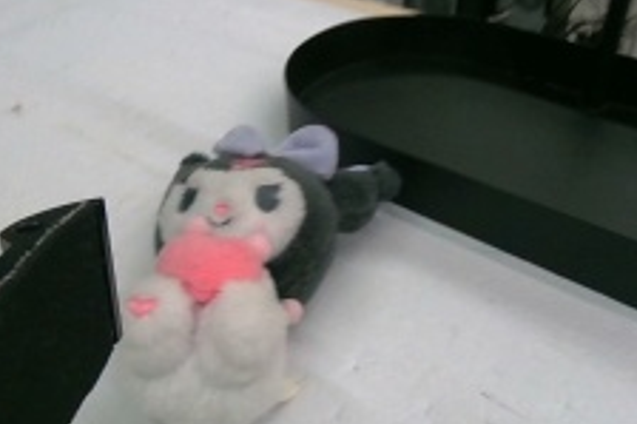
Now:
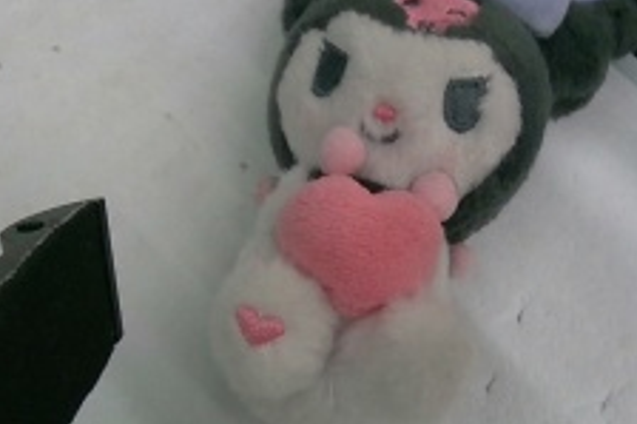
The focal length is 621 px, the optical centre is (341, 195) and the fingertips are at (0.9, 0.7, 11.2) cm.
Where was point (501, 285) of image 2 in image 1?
[338, 349]
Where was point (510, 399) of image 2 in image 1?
[356, 420]
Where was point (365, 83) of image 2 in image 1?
[208, 196]
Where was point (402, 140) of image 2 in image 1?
[233, 221]
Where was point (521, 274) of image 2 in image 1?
[352, 340]
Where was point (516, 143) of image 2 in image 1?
[306, 215]
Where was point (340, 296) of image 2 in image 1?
[194, 285]
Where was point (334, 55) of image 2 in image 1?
[190, 192]
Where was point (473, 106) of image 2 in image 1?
[273, 196]
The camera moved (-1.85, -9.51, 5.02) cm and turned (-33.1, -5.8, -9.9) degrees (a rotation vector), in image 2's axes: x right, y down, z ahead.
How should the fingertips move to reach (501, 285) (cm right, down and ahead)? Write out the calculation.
Match in image 1: (338, 349)
Lens distortion: small
Without the rotation = (338, 349) rotated by (33.1, 5.8, 9.9) degrees = (409, -17)
Shift in y = -17 - 285 = -302 px
Pixels from centre = -17 - 195 = -212 px
Depth = (focal length × move down - pixels from centre × move ahead) / shift = (621 × (-9.51) - (-212) × 5.02) / (-302) = (-5905.71 - (-1064.24)) / (-302) = -4841.47 / (-302) = 16.0 cm
Right of the camera = (x - centre x) × depth / focal length = (501 - 341) × 16.0 / 621 = 4.1 cm
Down from the camera = (y - centre y) × depth / focal length = (285 - 195) × 16.0 / 621 = 2.3 cm
From the fingertips = (right, down, depth) - fingertips = (4.1, 2.3, 16.0) - (0.9, 0.7, 11.2) = (3.2, 1.6, 4.8) cm
Is that point where the fingertips would close? no
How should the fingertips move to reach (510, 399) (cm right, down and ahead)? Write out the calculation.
Match in image 1: (356, 420)
Lens distortion: small
Without the rotation = (356, 420) rotated by (33.1, 5.8, 9.9) degrees = (412, 56)
Shift in y = 56 - 399 = -343 px
Pixels from centre = 56 - 195 = -139 px
Depth = (focal length × move down - pixels from centre × move ahead) / shift = (621 × (-9.51) - (-139) × 5.02) / (-343) = (-5905.71 - (-697.78)) / (-343) = -5207.93 / (-343) = 15.2 cm
Right of the camera = (x - centre x) × depth / focal length = (510 - 341) × 15.2 / 621 = 4.1 cm
Down from the camera = (y - centre y) × depth / focal length = (399 - 195) × 15.2 / 621 = 5.0 cm
From the fingertips = (right, down, depth) - fingertips = (4.1, 5.0, 15.2) - (0.9, 0.7, 11.2) = (3.2, 4.3, 4.0) cm
Is that point where the fingertips would close? no
